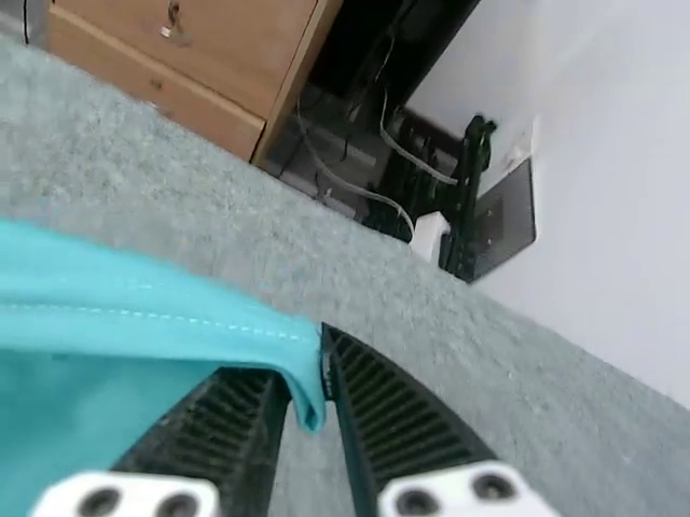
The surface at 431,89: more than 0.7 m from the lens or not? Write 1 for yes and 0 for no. 1
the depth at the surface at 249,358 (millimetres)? 109
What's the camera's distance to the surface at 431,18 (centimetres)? 107.5
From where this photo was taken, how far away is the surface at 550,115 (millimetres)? 987
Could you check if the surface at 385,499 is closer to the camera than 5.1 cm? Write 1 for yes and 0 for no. 0
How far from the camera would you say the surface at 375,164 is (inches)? 49.0
